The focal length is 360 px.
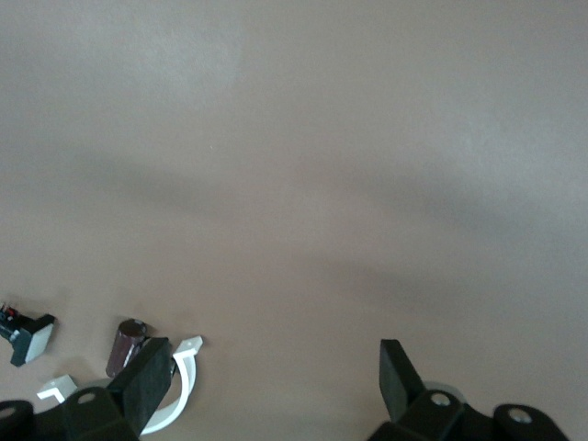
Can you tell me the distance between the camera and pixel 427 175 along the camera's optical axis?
0.340 metres

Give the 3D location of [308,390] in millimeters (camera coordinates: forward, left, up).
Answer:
(415, -13, -194)

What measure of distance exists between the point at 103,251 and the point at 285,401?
26.6cm

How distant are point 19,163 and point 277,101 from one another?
258mm

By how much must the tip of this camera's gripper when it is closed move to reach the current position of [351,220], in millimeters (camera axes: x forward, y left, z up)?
(189, -64, 66)

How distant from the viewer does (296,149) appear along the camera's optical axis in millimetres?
334

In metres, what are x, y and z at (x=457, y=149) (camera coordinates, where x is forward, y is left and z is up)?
(0.332, -0.150, 0.070)

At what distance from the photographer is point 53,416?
0.103 m

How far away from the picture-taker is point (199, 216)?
0.355 meters

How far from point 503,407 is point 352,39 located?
0.295 meters

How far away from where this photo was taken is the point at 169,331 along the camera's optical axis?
0.395 m

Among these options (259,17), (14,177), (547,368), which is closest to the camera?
(259,17)

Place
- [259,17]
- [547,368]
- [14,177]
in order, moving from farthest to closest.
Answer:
[547,368] → [14,177] → [259,17]

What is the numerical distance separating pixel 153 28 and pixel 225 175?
14.0 centimetres

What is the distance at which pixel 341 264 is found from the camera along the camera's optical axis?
0.368 meters

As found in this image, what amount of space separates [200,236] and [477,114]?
0.944 ft

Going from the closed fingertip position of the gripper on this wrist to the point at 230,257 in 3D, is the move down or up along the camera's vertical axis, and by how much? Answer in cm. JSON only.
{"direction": "up", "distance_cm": 2.8}

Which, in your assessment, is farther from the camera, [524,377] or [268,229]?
[524,377]

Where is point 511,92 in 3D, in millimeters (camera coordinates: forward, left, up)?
(316, -192, 118)

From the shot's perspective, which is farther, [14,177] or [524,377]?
[524,377]

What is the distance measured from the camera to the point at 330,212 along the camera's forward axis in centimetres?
35.2

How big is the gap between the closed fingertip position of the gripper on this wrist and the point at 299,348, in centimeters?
24.7

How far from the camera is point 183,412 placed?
1.403ft

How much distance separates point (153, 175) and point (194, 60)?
11.3 cm

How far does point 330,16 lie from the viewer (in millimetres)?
301

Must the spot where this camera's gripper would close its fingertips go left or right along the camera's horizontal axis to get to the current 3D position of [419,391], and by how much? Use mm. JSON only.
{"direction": "right", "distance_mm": 50}

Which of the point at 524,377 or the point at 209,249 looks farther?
the point at 524,377
